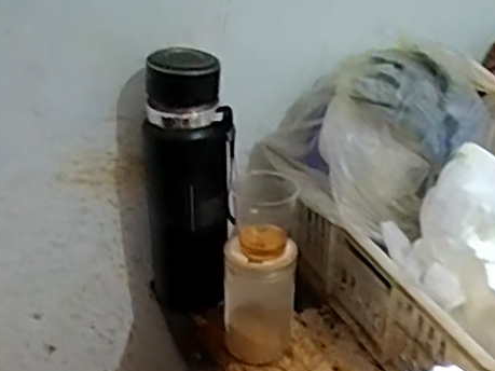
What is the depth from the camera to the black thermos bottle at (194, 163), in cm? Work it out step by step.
Edges: (187, 47), (187, 311)
Physical size across the view ~ 28.0 cm
Size in the image = 311 - 47 = 264 px
Focal length ~ 680 px
Distance = focal length * physical size / size in the image = 680 * 28.0 / 264 = 72.1 cm
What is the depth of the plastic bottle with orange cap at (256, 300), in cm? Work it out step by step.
Edges: (238, 235), (232, 355)
Physical size across the view ~ 12.0 cm
Size in the image = sqrt((238 - 232)**2 + (355 - 235)**2) = 120 px
Distance = focal length * physical size / size in the image = 680 * 12.0 / 120 = 68.0 cm
